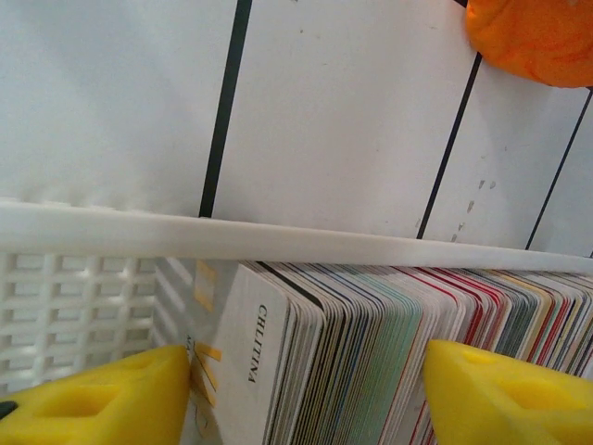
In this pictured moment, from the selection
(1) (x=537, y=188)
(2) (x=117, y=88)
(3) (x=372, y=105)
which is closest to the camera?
(2) (x=117, y=88)

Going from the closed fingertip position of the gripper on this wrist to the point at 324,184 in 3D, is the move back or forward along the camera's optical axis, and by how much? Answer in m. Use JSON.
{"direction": "forward", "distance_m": 0.035}

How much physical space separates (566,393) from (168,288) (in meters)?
0.092

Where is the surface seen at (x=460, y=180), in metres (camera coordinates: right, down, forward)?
(0.074, -0.021, 0.165)

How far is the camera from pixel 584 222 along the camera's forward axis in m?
0.247

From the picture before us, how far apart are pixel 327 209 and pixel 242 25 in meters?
0.065

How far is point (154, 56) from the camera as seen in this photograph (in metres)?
0.090

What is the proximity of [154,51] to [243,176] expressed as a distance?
41 millimetres

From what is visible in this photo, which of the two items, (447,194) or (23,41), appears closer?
(23,41)

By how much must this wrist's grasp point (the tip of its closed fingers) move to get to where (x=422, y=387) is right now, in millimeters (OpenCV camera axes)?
(31, 8, 2)

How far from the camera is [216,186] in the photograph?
10.9 cm

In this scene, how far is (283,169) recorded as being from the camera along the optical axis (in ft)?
0.388

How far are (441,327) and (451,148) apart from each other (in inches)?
3.64

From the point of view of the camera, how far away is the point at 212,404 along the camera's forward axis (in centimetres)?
8.3

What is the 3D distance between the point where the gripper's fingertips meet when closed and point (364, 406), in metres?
0.018

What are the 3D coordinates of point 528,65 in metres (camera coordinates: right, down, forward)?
(0.086, -0.060, 0.134)

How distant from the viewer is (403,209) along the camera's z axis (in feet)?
0.502

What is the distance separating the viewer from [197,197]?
0.107m

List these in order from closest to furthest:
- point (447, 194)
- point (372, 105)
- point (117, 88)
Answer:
1. point (117, 88)
2. point (372, 105)
3. point (447, 194)

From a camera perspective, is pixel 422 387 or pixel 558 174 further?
pixel 558 174

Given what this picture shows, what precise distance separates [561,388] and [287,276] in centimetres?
5.4

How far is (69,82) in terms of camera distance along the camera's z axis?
0.083 m

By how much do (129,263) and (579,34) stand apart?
153 millimetres

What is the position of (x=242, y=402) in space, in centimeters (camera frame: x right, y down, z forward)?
(-1.1, 3.6, 7.4)

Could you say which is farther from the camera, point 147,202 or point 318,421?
point 147,202

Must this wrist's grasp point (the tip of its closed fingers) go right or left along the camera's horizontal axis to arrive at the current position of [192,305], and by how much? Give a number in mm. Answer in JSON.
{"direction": "left", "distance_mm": 28}

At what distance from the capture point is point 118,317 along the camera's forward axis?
0.104m
